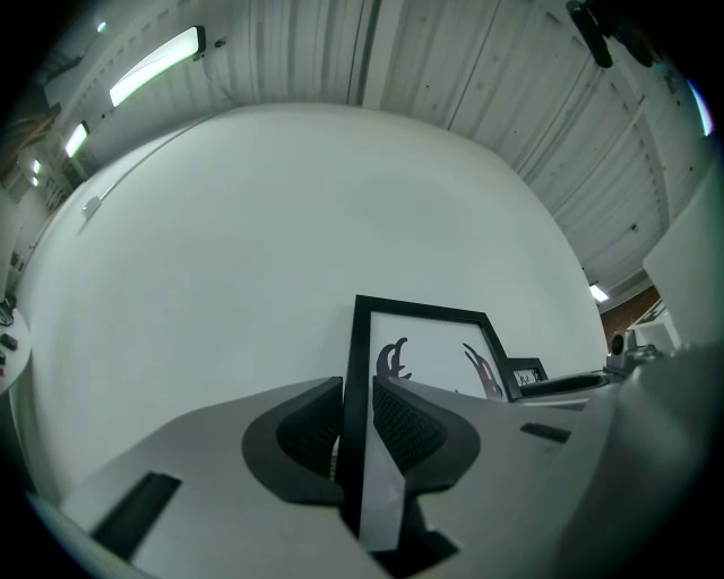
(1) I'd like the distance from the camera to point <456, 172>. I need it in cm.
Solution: about 43.3 cm
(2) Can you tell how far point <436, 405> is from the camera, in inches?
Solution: about 2.5 in
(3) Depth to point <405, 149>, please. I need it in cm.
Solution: about 44.3 cm
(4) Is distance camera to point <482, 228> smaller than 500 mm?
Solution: yep
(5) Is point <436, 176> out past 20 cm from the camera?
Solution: yep
